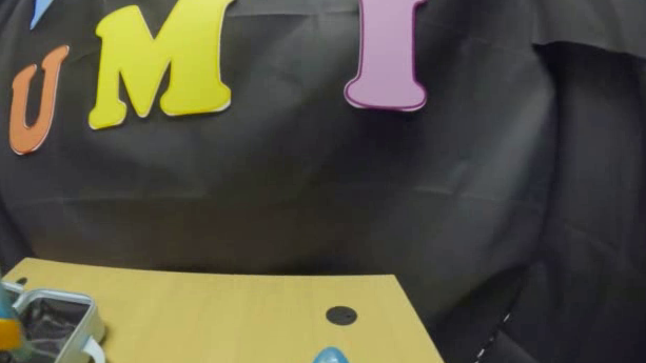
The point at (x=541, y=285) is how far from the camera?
about 648 millimetres
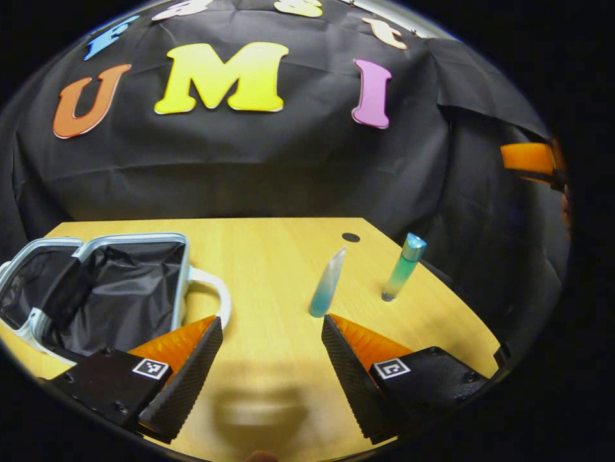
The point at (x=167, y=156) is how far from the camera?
about 398 millimetres
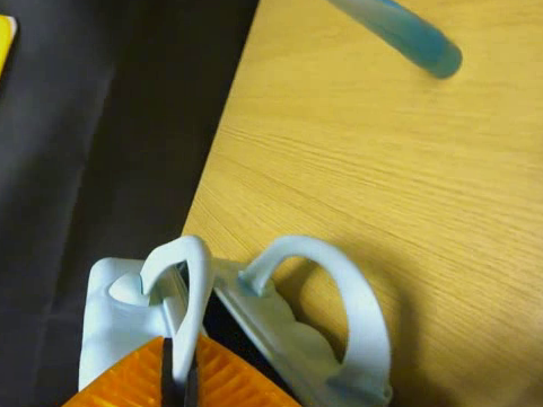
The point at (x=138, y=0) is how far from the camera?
about 400 millimetres
